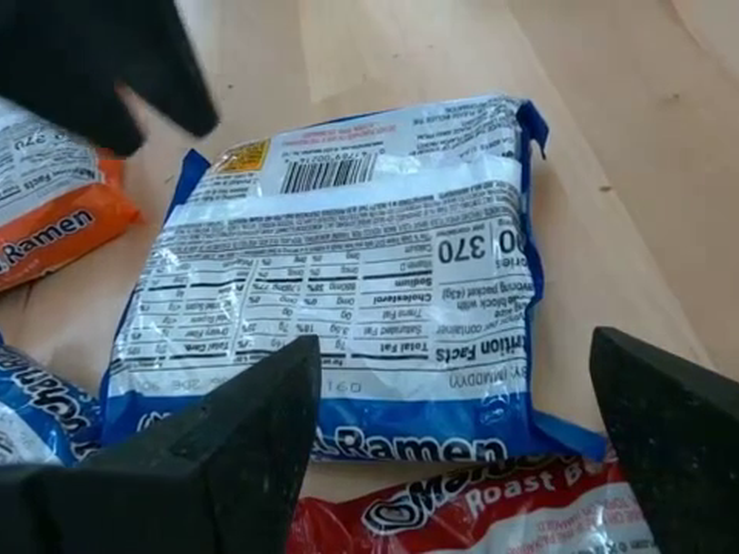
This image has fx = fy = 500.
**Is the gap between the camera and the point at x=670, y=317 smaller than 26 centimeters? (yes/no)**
Yes.

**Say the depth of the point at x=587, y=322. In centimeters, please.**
12.5 centimeters.

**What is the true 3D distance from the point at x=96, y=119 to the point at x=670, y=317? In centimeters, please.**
15.5 centimeters.

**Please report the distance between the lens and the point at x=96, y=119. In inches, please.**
5.3 inches.

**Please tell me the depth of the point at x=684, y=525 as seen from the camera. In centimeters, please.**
7.4 centimeters.

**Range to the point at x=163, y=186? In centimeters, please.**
22.2 centimeters.

